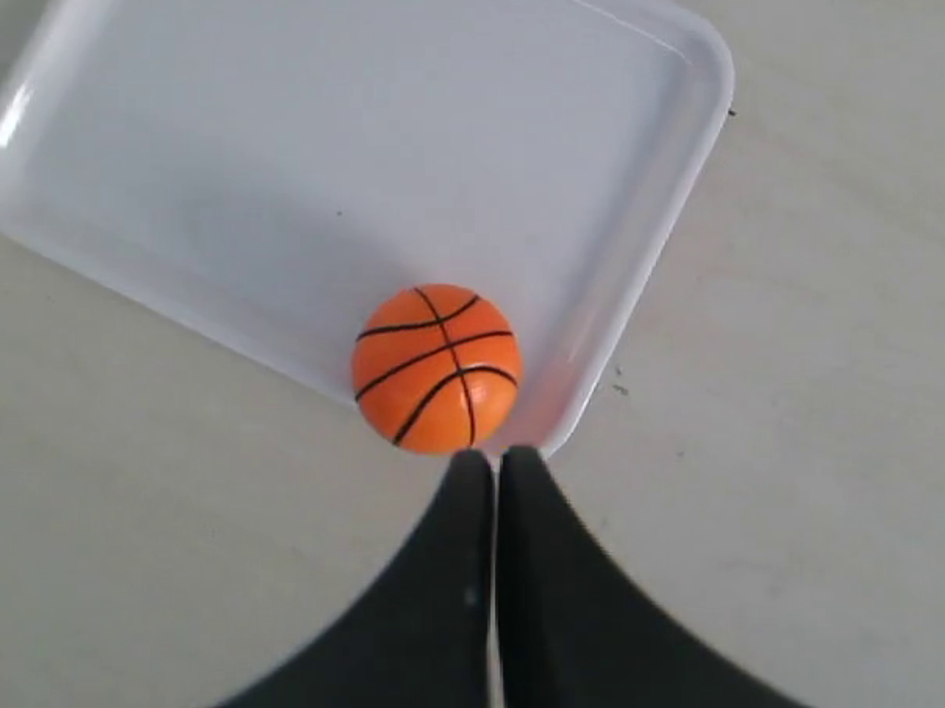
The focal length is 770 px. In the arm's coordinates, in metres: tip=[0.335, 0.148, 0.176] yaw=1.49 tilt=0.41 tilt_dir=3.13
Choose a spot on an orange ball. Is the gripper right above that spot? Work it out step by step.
Orange ball: pixel (435, 364)
Spot straight below the gripper: (499, 417)
Error right in the picture ≈ -0.021 m
Error up in the picture ≈ 0.017 m
Picture right, in the arm's axes = (cos(yaw), sin(yaw)) = (cos(1.49), sin(1.49)) = (0.081, 0.997)
Picture up, in the arm's axes = (-sin(yaw), cos(yaw)) = (-0.997, 0.081)
Move = error right × picture right + error up × picture up = -0.021 × (0.081, 0.997) + 0.017 × (-0.997, 0.081) = (-0.019, -0.020) m
Target = tip + move = (0.335, 0.148) + (-0.019, -0.020) = (0.316, 0.128) m
Distance to move = √((-0.019)² + (-0.020)²) = 0.028 m
Lined up (within 0.02 m)? 0.028 ≥ 0.02, so no
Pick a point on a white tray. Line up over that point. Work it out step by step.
White tray: pixel (314, 146)
Spot straight below the gripper: (499, 417)
Error right in the picture ≈ -0.079 m
Error up in the picture ≈ 0.104 m
Picture right, in the arm's axes = (cos(yaw), sin(yaw)) = (cos(1.49), sin(1.49)) = (0.081, 0.997)
Picture up, in the arm's axes = (-sin(yaw), cos(yaw)) = (-0.997, 0.081)
Move = error right × picture right + error up × picture up = -0.079 × (0.081, 0.997) + 0.104 × (-0.997, 0.081) = (-0.110, -0.070) m
Target = tip + move = (0.335, 0.148) + (-0.110, -0.070) = (0.225, 0.078) m
Distance to move = √((-0.110)² + (-0.070)²) = 0.130 m
Already lined up (within 0.02 m)? 0.130 ≥ 0.02, so no
